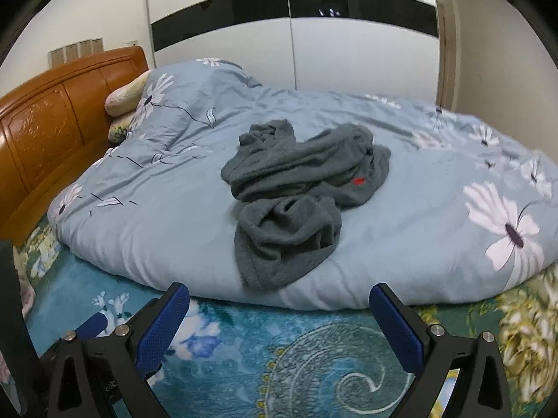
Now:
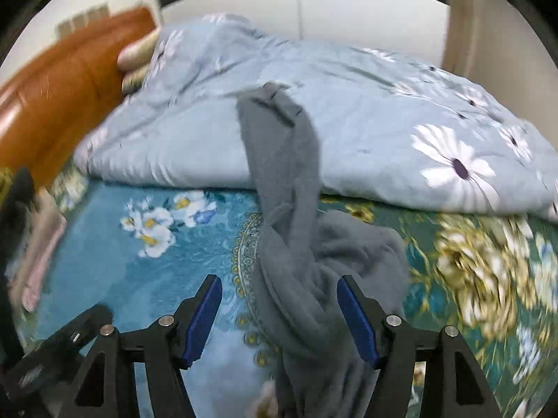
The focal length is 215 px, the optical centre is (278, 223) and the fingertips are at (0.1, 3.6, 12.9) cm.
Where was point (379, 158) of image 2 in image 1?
[444, 248]
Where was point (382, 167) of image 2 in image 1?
[451, 258]
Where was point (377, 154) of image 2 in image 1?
[440, 241]
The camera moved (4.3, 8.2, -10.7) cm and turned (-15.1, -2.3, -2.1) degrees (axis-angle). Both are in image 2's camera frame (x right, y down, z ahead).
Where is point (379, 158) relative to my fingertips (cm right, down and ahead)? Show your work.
Match in image 1: (444, 248)
Lens distortion: too large to triangulate
Depth ≈ 28.6 cm
Right of the camera ≈ 15.2 cm
Down from the camera ≈ -9.7 cm
From the fingertips = (right, down, depth) − fingertips = (15.2, -9.7, 28.6) − (0.1, 3.6, 12.9) = (15.1, -13.3, 15.7) cm
Is that point where the fingertips would close? no
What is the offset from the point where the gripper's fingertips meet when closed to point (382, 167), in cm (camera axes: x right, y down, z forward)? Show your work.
Match in image 1: (451, 258)
Lens distortion: too large to triangulate
Depth ≈ 27.9 cm
Right of the camera ≈ 15.2 cm
Down from the camera ≈ -8.1 cm
From the fingertips = (right, down, depth) − fingertips = (15.2, -8.1, 27.9) − (0.1, 3.6, 12.9) = (15.1, -11.7, 15.0) cm
Is that point where the fingertips would close? no
